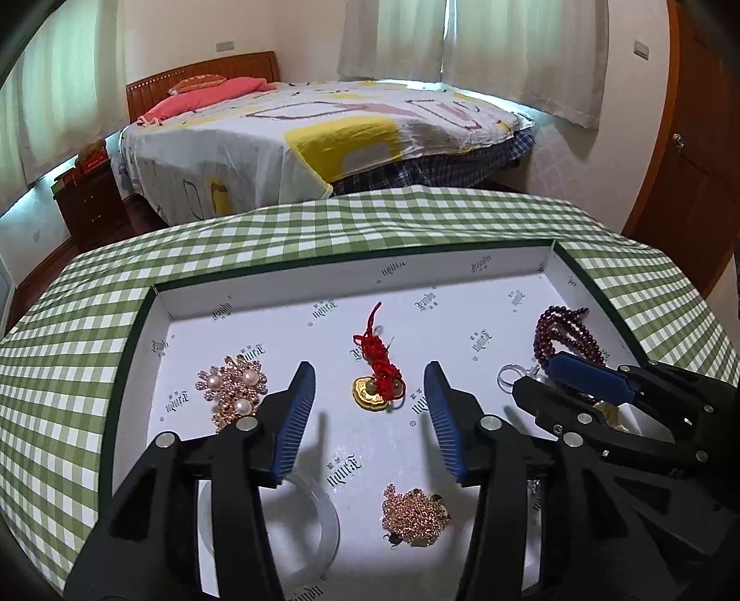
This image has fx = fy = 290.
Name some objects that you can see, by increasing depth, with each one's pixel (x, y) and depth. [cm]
1. pearl brooch: [235, 388]; 13.9 cm
2. white box: [475, 310]; 19.9 cm
3. bed: [289, 144]; 31.6 cm
4. red pillow: [179, 104]; 115.8 cm
5. red pillow: [194, 83]; 123.3 cm

